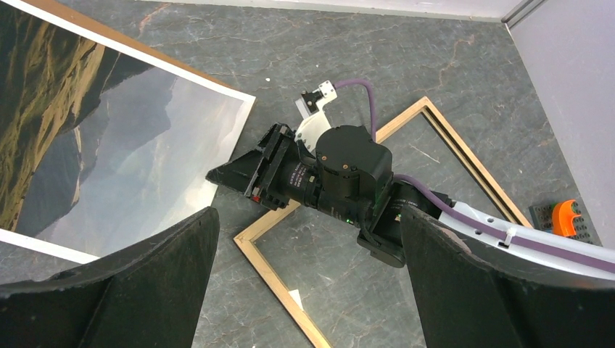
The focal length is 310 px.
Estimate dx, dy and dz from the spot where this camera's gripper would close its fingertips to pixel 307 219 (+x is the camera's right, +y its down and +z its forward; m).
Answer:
(-0.006, 0.048, 0.322)

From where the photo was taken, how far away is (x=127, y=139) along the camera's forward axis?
0.425 meters

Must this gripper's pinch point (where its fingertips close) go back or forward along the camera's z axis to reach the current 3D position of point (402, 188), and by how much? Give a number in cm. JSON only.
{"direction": "forward", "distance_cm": 18.1}

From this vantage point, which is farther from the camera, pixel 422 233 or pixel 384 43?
pixel 384 43

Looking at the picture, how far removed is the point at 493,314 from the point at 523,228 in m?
0.250

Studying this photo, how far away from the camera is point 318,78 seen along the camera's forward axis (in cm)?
55.2

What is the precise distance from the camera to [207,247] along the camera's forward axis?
131 millimetres

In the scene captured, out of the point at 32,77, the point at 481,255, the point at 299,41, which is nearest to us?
the point at 481,255

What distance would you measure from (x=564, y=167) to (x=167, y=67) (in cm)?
81.3

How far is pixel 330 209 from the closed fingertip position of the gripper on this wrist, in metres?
0.203

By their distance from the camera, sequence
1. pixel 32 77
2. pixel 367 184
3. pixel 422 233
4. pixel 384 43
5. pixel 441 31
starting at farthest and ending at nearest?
pixel 441 31
pixel 384 43
pixel 32 77
pixel 367 184
pixel 422 233

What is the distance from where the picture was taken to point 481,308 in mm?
78

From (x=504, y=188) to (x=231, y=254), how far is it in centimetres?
52.5

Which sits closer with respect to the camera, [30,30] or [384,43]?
[30,30]

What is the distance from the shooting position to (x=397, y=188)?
1.087 feet

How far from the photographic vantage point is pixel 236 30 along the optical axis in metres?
0.531

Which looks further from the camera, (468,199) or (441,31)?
(441,31)

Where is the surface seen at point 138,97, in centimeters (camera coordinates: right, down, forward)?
(-25.0, -11.1, 44.7)

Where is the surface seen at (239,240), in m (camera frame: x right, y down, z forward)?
(-0.097, 0.087, 0.416)

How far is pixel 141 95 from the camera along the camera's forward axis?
1.473ft

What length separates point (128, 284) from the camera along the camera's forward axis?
0.249 ft

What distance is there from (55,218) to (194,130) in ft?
0.656

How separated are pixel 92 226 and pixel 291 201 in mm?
254

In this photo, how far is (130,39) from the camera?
1.539 ft

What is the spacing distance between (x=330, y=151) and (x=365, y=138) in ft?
0.116

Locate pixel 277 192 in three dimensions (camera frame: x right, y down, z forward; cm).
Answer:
(-4.2, 2.1, 37.8)

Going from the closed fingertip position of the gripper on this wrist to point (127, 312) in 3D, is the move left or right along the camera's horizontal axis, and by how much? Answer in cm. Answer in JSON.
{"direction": "left", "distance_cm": 4.3}
